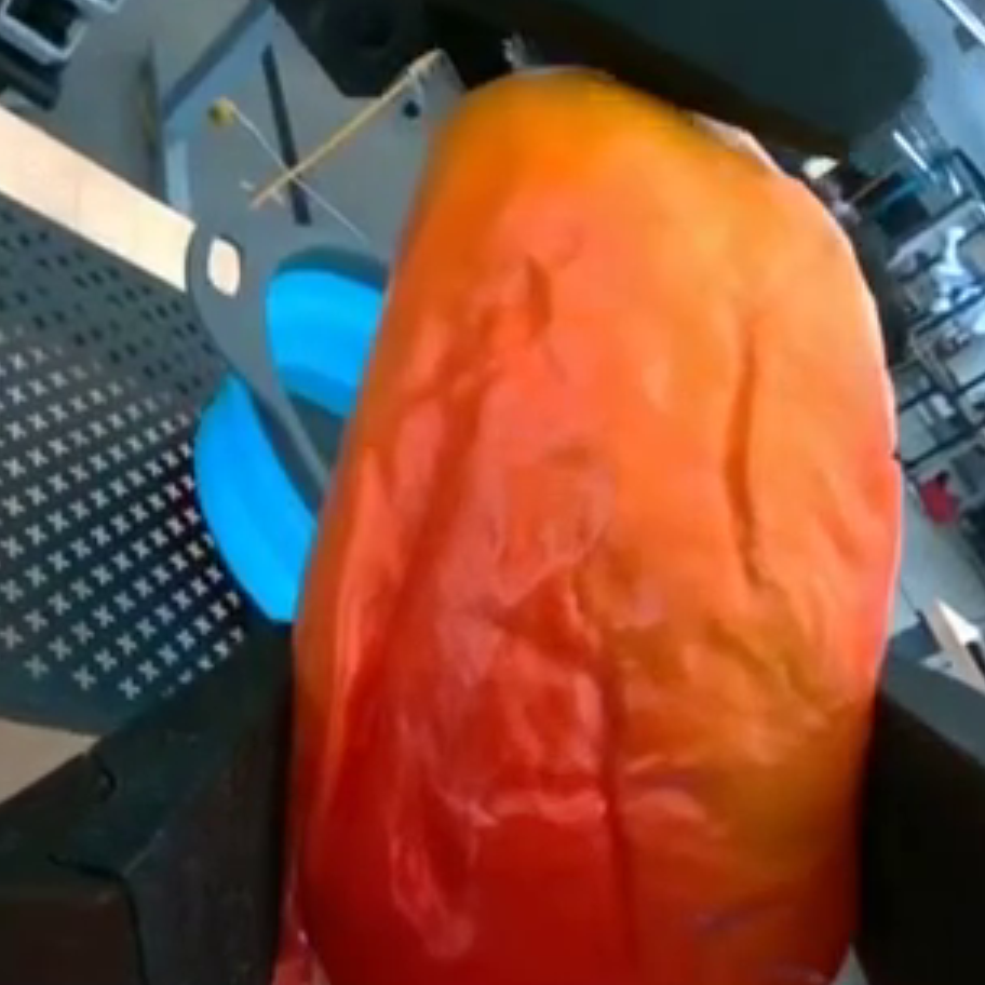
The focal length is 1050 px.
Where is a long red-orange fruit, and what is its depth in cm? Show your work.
Pixel: (604, 575)
Opposite edges: (315, 551), (881, 618)
Size in the image = √((881 − 315)² + (618 − 551)²) = 570 px
Actual size ≈ 4.7 cm
Depth = focal length × actual size / size in the image = 1050 × 4.7 / 570 = 8.7 cm
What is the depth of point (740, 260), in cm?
8.8
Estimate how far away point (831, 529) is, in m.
0.085
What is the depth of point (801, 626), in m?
0.083
